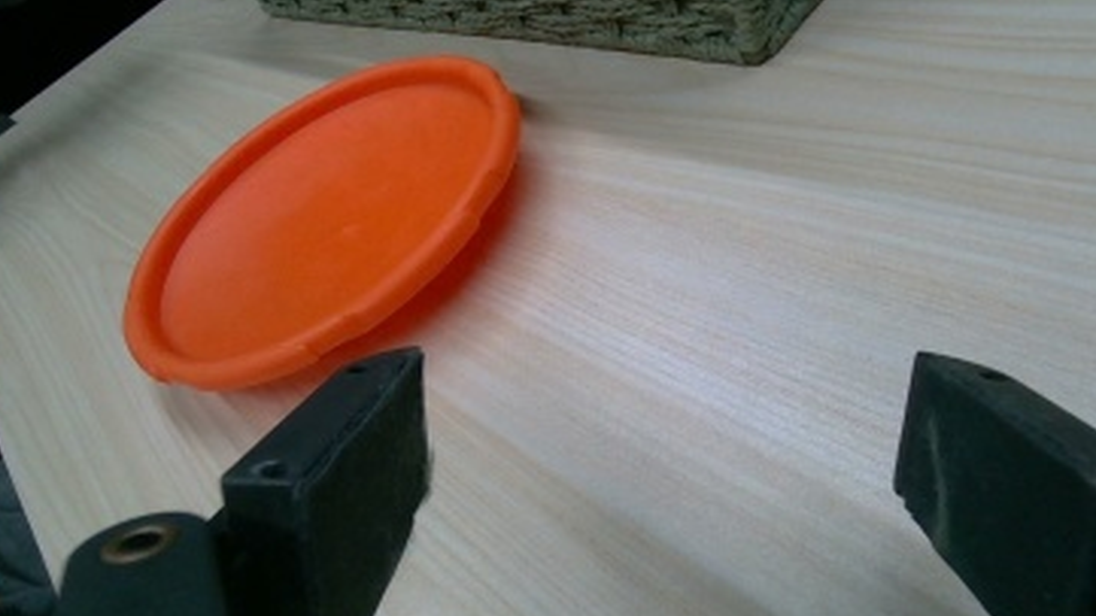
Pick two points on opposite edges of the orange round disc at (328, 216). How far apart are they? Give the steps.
Actual span ≈ 14.4 cm
Opposite edges: (138, 360), (502, 87)
Apparent span = √((502 − 138)² + (360 − 87)²) = 455 px
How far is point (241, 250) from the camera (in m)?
0.241
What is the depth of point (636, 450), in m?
0.147
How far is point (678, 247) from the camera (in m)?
0.178
